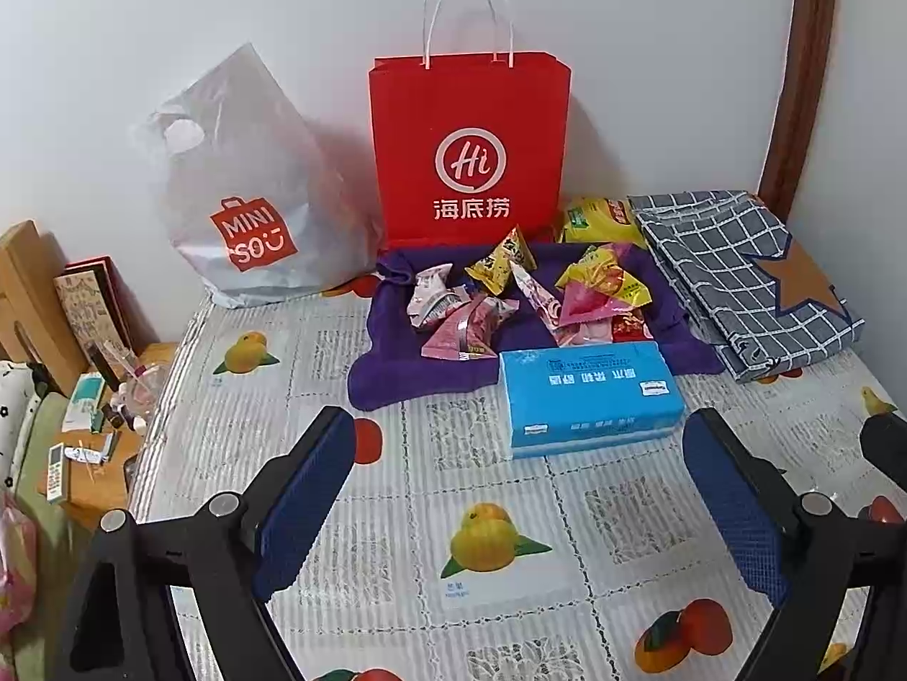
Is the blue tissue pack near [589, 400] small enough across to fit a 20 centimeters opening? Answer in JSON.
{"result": true}

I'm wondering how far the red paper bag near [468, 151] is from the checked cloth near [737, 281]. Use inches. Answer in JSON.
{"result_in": 15.7}

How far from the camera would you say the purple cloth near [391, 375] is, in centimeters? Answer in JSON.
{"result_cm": 40.7}

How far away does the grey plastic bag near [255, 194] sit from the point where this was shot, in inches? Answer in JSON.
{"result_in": 16.4}

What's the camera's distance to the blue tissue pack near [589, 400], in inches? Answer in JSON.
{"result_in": 14.2}

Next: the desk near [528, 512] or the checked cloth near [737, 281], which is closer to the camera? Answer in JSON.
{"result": "desk"}

